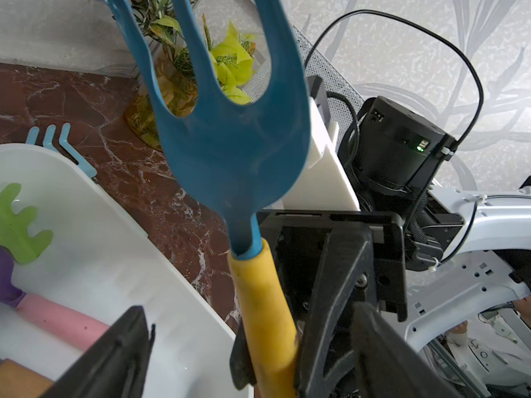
Can you tell me the distance from the gripper's fingers to the wooden handle at (15, 385)? No need to be exact. Answer: Around 23 centimetres
